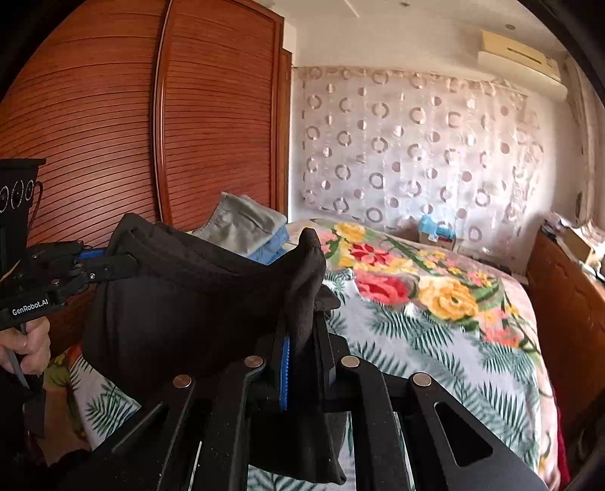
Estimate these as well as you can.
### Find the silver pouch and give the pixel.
Not in frame

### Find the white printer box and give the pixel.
No white printer box in this image

